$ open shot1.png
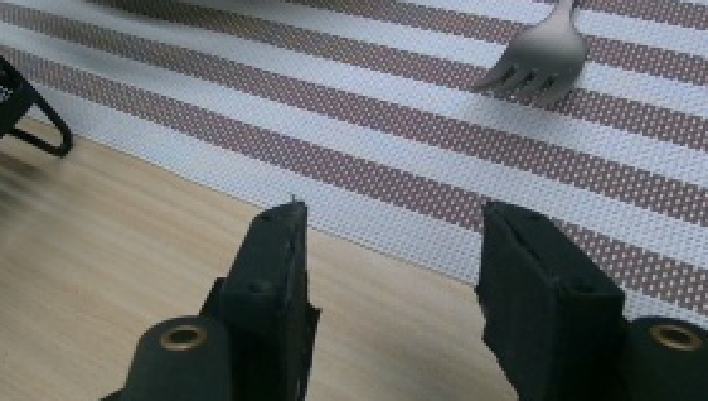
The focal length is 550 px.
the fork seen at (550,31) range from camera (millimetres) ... 174
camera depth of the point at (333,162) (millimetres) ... 164
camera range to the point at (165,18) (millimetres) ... 218
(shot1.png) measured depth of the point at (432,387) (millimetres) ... 125
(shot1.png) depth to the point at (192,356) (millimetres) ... 64
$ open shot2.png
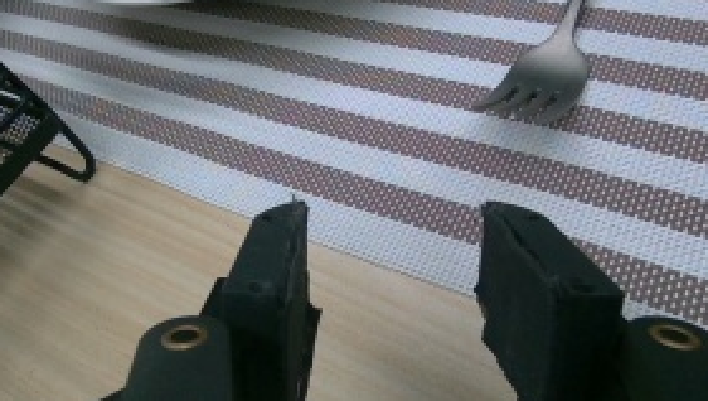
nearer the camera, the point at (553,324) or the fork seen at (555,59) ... point at (553,324)
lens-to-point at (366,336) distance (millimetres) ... 140
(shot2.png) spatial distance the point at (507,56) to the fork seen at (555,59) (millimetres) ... 16
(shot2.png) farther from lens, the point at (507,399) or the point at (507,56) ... point at (507,56)
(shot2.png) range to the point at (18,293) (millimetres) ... 174
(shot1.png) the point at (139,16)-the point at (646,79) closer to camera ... point at (646,79)
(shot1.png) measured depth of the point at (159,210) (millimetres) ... 167
